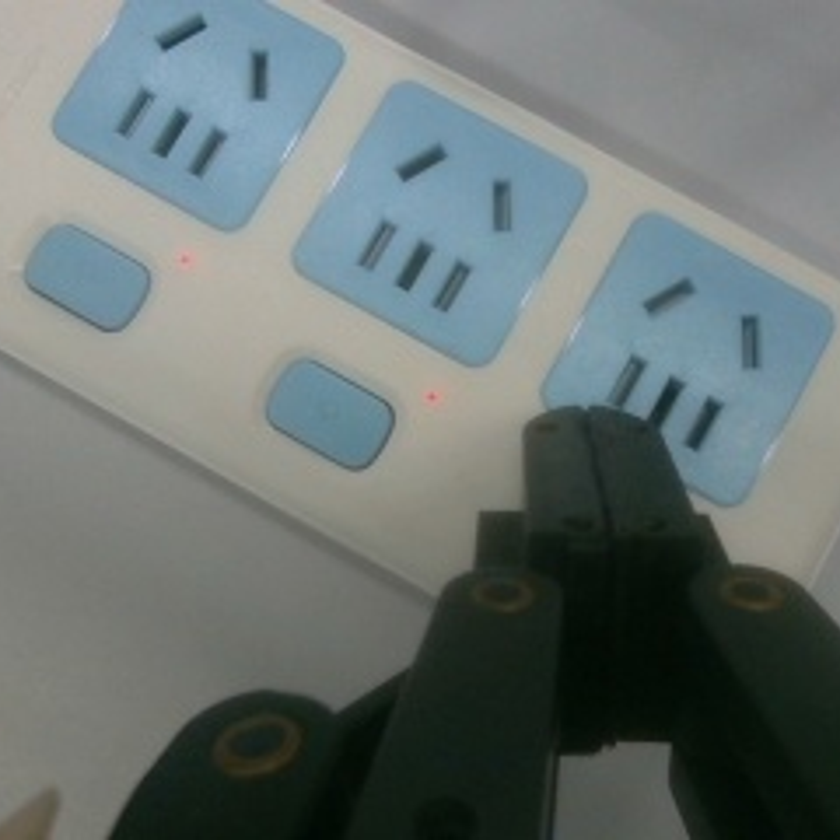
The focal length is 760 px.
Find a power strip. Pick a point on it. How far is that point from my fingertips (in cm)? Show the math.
Where the fingertips would meet: pixel (576, 464), depth ≈ 11.2 cm
Power strip: pixel (243, 218), depth ≈ 11.4 cm
Ahead = object depth - fingertip depth = 11.4 - 11.2 = 0.2 cm
Right of the fingertips ≈ -5.0 cm
Down from the fingertips ≈ -3.7 cm
Total distance = sqrt(ahead^2 + right^2 + down^2) = sqrt(0.2^2 + (-5.0)^2 + (-3.7)^2) = 6.2 cm
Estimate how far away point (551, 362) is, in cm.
11.3
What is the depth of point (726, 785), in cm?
6.5
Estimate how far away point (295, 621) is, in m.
0.138
